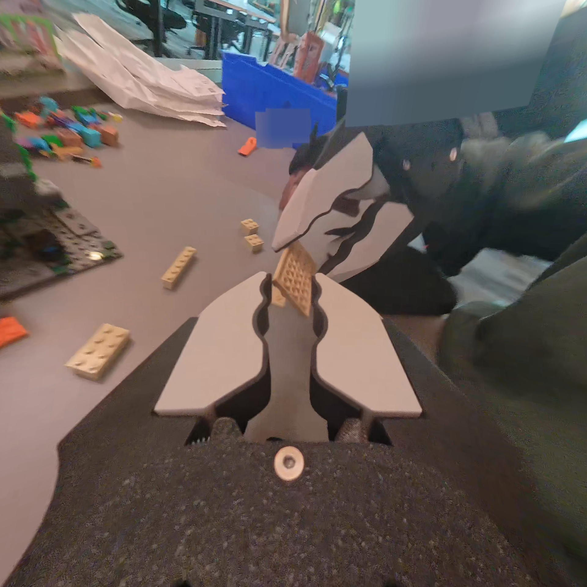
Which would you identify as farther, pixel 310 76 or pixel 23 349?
pixel 310 76

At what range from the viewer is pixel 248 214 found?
32.3cm

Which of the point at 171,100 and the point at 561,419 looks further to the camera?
the point at 171,100

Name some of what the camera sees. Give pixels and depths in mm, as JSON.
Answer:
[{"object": "plate", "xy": [293, 276], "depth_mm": 157}, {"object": "blue bin", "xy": [270, 92], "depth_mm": 482}, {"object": "grey table", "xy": [152, 197], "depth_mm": 280}, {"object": "partly built dark model", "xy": [47, 241], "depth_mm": 180}]

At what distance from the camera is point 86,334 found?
167 millimetres

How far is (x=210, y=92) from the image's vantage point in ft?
1.54

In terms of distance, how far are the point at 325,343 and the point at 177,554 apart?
0.06m

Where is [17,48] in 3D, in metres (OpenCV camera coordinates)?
(-0.375, -0.333, 0.334)

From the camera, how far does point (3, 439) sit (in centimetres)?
12.4

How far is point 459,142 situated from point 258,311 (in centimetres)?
19.3

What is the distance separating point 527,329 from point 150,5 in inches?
145.92

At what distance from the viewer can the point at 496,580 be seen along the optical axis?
0.04 metres

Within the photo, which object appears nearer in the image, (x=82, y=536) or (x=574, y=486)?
(x=82, y=536)

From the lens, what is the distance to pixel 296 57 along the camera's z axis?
0.77m

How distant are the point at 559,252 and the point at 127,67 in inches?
26.20

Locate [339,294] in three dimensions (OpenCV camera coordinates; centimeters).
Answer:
(2.0, 0.1, 10.8)

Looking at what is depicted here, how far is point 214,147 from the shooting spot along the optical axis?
1.351 feet

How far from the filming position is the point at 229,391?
0.218 ft
